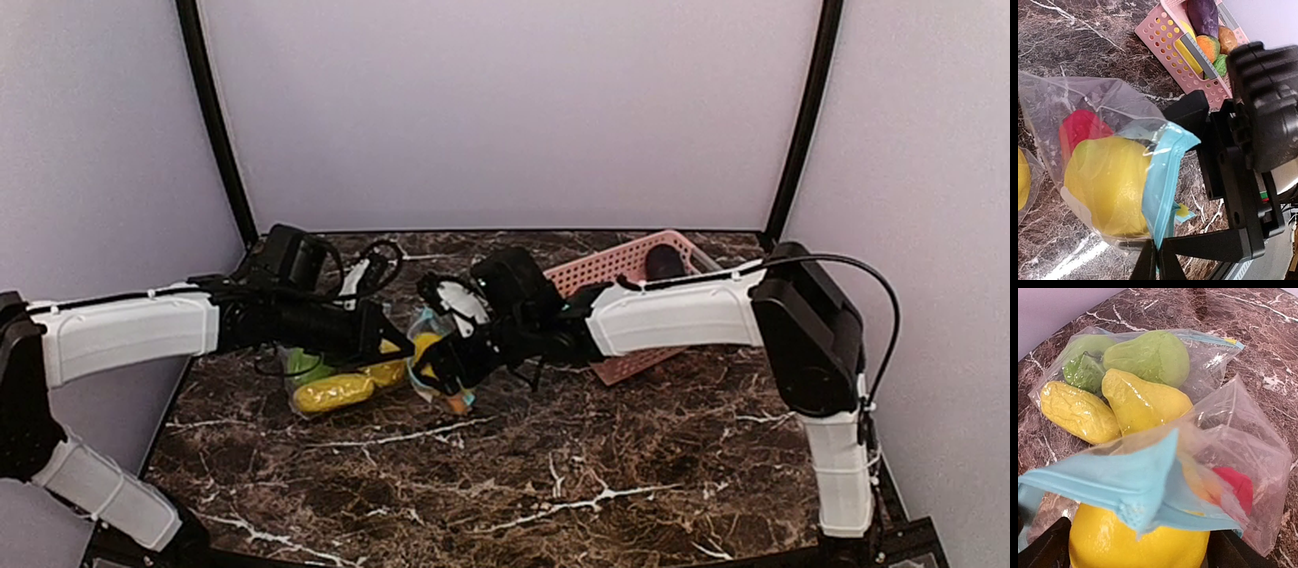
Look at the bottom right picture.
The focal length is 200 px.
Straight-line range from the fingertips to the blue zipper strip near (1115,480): 2.0 inches.
